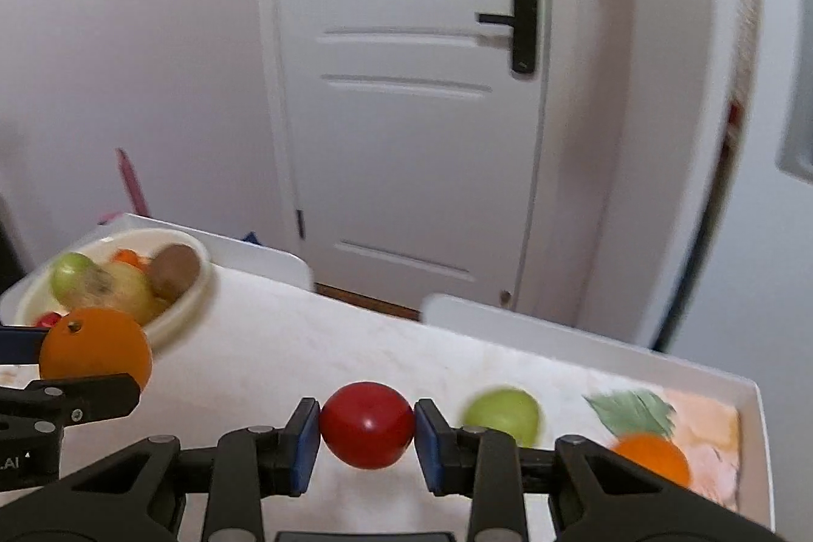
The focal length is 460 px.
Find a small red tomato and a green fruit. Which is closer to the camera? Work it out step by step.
Small red tomato: pixel (367, 424), depth ≈ 12.8 cm
Green fruit: pixel (502, 415), depth ≈ 23.7 cm
Compare the depths: 12.8 < 23.7
Answer: small red tomato
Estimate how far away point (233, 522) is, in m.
0.06
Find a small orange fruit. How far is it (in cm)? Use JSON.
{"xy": [652, 457], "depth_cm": 20.2}
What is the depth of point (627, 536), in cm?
5.1
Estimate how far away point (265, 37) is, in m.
1.19
